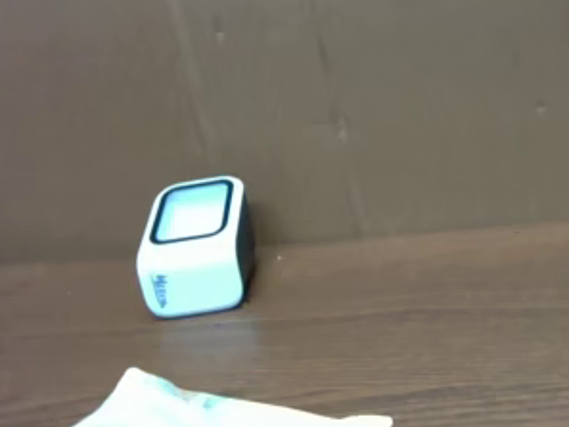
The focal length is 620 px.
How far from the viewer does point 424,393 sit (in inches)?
15.29

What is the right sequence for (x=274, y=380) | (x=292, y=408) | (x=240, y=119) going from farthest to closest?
1. (x=240, y=119)
2. (x=274, y=380)
3. (x=292, y=408)

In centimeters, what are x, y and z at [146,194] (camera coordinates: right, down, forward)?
(-14.8, -2.0, 72.9)

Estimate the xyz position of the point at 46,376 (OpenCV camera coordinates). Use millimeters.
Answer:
(-189, 133, 537)

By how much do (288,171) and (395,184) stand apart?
11.3cm

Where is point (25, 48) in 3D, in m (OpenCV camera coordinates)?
(-0.260, -0.168, 0.709)

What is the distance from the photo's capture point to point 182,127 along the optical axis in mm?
679

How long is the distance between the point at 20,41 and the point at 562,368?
62.1 cm

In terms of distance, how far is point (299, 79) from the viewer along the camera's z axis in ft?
2.02

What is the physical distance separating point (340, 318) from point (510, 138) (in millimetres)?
236

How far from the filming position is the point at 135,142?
0.71 meters

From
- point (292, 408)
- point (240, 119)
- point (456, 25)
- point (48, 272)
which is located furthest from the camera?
point (48, 272)

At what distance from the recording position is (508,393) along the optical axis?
1.199 feet

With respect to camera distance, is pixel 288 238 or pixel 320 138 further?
pixel 288 238

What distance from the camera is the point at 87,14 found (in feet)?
2.19

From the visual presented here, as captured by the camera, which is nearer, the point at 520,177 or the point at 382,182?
the point at 520,177

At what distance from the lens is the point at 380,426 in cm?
32.1

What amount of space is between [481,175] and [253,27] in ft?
0.85

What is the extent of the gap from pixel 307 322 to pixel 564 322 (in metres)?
0.20

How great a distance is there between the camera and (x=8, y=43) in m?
0.71

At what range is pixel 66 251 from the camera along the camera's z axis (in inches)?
31.52

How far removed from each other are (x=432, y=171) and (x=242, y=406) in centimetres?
31.9

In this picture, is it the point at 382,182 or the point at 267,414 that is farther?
the point at 382,182
